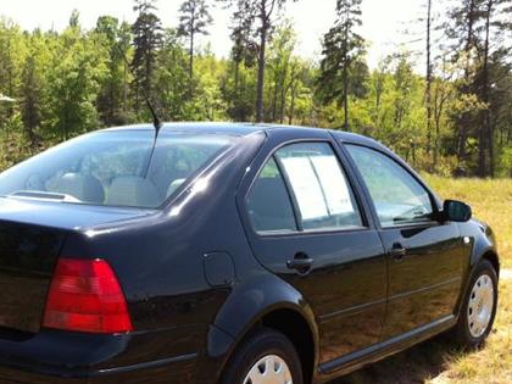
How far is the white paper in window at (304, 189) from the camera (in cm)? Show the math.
Endpoints: (295, 156), (314, 219)
Physical size ~ 34.7 cm
Apparent size = sqrt((314 - 295)**2 + (219 - 156)**2) = 66 px
Focal length ~ 660 px
Depth = focal length * physical size / apparent size = 660 * 34.7 / 66 = 347.0 cm
